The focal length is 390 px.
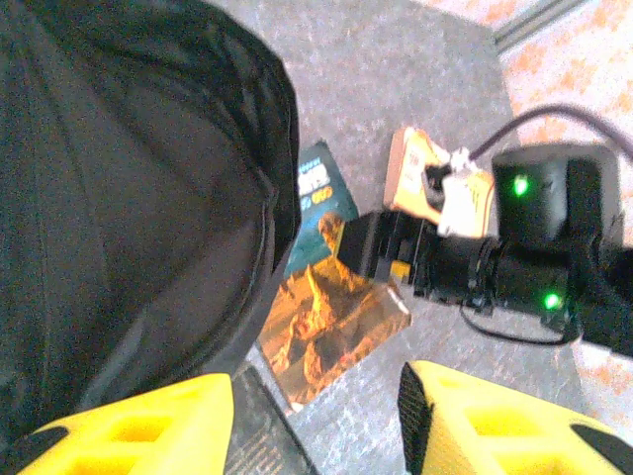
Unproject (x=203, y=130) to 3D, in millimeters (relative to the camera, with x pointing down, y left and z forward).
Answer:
(-97, 97, 348)

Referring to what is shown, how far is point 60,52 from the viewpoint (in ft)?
0.955

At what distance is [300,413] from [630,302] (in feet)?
0.905

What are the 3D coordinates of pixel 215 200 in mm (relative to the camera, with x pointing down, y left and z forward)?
(-34, 86, 345)

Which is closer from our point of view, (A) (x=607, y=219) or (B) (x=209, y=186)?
(A) (x=607, y=219)

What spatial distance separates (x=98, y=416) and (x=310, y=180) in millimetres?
349

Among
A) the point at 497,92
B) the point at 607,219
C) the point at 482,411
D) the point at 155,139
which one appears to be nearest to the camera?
the point at 482,411

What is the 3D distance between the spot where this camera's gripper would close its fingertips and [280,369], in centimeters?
28.1

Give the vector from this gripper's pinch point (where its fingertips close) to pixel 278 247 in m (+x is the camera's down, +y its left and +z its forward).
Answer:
(-0.029, 0.022, 0.146)

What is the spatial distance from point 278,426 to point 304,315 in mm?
101

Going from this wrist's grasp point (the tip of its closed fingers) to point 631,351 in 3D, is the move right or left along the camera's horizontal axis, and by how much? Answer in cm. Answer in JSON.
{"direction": "right", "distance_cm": 18.4}

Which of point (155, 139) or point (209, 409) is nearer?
point (209, 409)

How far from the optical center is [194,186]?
1.111 ft

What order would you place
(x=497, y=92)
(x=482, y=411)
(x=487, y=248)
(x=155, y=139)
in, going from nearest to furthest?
(x=482, y=411) → (x=487, y=248) → (x=155, y=139) → (x=497, y=92)

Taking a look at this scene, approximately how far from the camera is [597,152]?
0.230 meters

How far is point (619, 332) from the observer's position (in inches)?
8.93

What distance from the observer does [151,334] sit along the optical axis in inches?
8.14

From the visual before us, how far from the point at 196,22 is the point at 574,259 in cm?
31.5

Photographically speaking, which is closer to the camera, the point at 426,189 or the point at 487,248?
the point at 487,248

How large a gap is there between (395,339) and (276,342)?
157 mm

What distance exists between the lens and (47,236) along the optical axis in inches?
10.97

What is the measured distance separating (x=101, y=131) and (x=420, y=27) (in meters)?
0.502

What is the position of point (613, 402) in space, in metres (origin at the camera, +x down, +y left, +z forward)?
(0.268, -0.494, 0.631)

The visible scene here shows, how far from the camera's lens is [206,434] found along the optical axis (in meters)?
0.074

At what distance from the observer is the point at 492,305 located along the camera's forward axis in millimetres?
303

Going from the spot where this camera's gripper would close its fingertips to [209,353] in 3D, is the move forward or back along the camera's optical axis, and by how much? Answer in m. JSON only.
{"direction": "forward", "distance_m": 0.112}

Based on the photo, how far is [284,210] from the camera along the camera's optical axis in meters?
0.260
